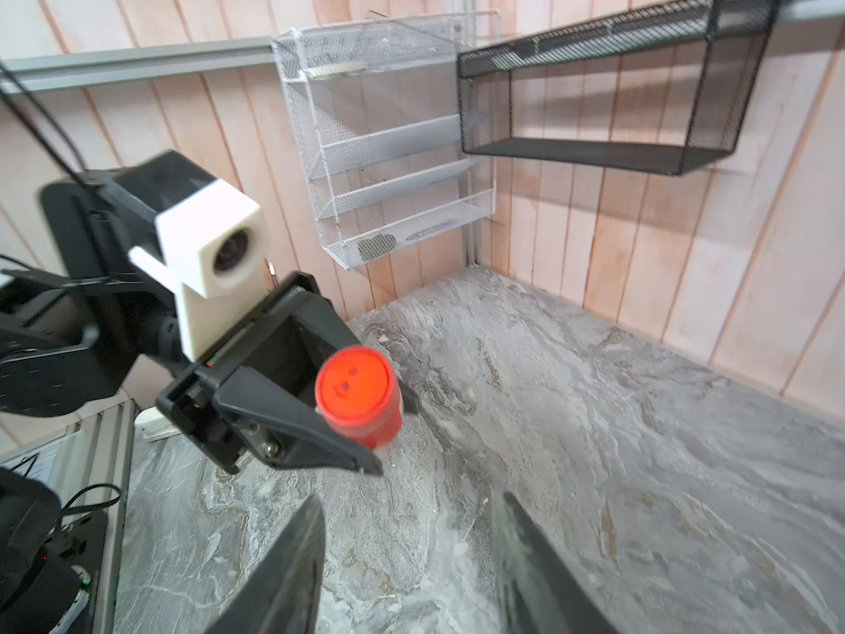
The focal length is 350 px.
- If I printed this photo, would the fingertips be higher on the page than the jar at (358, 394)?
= no
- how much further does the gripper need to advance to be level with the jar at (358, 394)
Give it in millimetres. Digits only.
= 46
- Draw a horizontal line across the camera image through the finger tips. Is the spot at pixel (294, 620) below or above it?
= below
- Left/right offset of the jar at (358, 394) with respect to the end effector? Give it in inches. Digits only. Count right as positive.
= -0.9
